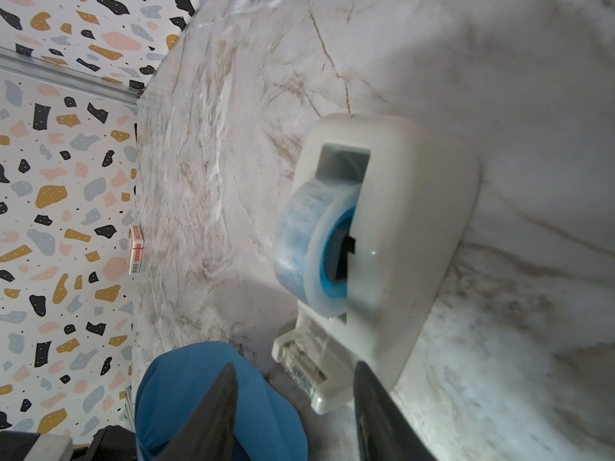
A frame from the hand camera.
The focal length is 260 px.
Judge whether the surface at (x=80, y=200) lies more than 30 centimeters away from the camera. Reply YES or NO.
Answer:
YES
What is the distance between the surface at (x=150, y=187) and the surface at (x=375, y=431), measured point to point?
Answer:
Close to 56.8 centimeters.
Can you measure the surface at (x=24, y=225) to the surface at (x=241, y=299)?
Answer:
They're about 63.7 centimeters apart.
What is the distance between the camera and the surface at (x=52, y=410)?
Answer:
Roughly 59.1 centimeters from the viewpoint.
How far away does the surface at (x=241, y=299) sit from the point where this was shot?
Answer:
Roughly 23.9 centimeters from the viewpoint.
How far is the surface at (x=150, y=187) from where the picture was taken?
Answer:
About 50.7 centimeters.
